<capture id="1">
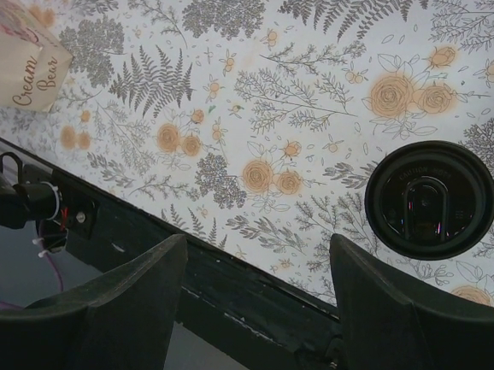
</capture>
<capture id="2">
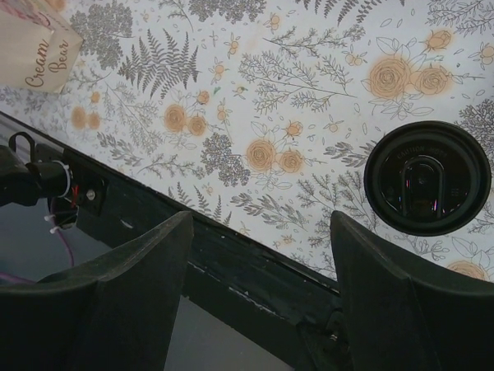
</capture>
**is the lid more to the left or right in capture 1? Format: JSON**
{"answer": "right"}

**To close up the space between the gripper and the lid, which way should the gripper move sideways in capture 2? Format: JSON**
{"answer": "right"}

